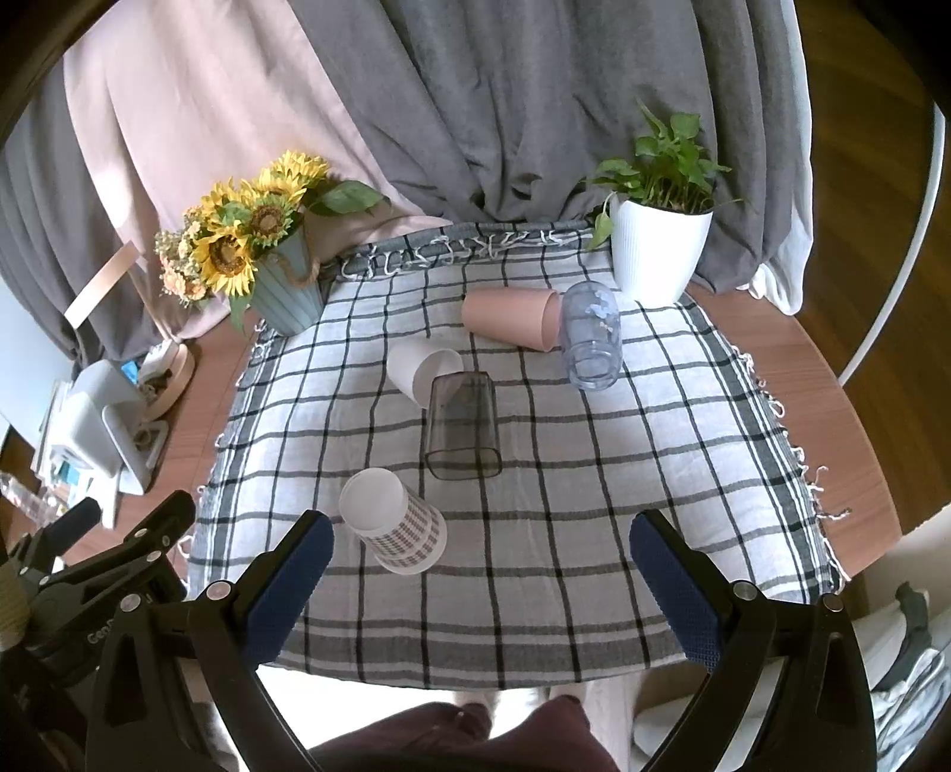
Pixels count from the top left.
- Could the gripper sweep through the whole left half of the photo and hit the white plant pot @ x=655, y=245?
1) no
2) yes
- 1
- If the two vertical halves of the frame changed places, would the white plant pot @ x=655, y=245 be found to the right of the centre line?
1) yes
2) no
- 2
